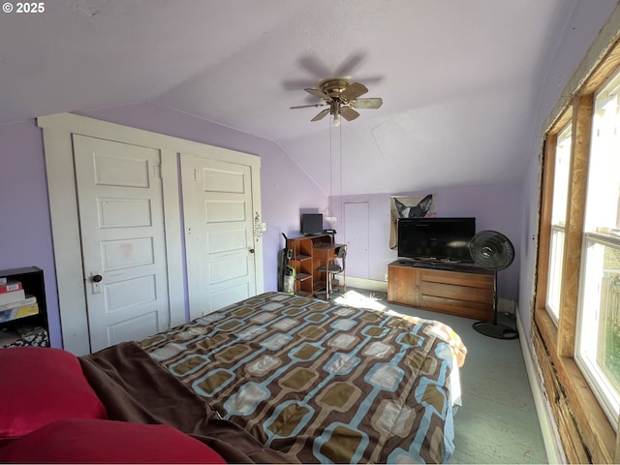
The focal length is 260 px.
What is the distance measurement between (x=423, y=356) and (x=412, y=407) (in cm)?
42

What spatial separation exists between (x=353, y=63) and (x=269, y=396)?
2092mm

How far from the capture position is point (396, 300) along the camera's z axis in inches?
154

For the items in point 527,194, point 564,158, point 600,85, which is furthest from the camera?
point 527,194

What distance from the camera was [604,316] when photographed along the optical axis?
1141mm

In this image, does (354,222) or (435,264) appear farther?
(354,222)

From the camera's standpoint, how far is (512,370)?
2295mm

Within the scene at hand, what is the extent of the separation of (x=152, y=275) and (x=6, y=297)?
1.02 metres

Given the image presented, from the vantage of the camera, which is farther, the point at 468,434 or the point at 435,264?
the point at 435,264

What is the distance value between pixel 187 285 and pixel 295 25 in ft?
8.12

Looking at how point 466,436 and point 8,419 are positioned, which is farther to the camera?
point 466,436

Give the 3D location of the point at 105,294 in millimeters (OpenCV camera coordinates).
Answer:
(-1719, 516, 2205)

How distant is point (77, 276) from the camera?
80.4 inches

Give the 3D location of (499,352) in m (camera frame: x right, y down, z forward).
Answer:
(1.87, 1.18, 2.60)

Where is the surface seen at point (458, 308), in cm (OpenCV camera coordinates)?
(196, 100, 346)

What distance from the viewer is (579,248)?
125cm

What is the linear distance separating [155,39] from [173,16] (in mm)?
201

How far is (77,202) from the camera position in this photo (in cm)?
203

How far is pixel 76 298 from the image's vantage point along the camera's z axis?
6.70 ft

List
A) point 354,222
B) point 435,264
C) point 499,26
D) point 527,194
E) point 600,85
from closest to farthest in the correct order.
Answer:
point 600,85 → point 499,26 → point 527,194 → point 435,264 → point 354,222

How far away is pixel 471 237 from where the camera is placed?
11.6 feet

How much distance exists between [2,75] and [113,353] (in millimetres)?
1397

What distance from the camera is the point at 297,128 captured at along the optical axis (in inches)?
127
